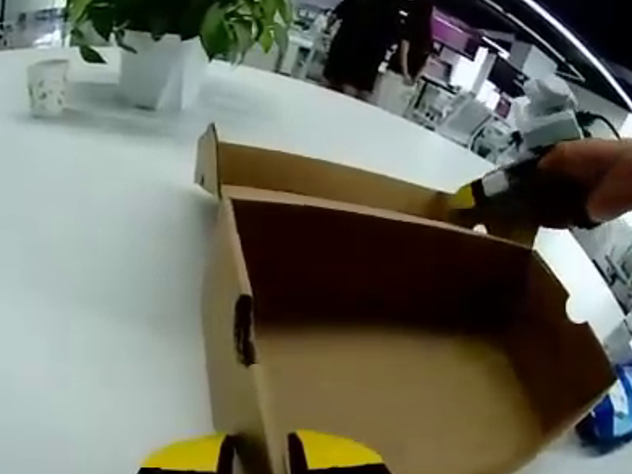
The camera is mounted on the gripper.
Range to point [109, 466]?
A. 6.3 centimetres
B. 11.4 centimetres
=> B
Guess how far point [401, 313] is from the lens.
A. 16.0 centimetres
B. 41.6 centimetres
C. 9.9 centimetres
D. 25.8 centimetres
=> D
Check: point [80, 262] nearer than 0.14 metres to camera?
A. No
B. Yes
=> A
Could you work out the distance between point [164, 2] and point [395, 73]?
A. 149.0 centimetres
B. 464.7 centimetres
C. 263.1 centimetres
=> C
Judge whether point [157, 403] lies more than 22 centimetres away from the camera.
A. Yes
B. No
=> B
